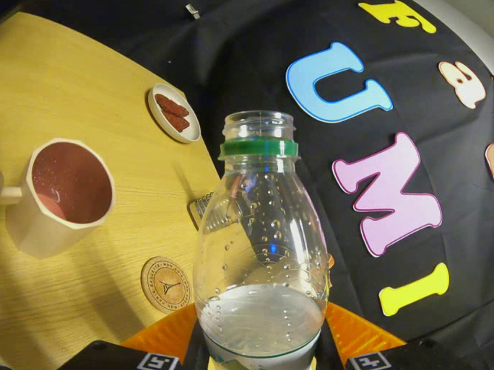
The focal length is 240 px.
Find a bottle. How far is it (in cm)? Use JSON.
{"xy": [260, 256], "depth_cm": 8.7}
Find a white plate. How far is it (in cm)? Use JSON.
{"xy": [167, 90], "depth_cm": 63.0}
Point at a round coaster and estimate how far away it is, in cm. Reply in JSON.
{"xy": [163, 281], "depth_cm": 28.3}
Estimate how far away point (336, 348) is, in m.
0.08
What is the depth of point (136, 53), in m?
0.71
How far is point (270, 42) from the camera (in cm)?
67.1
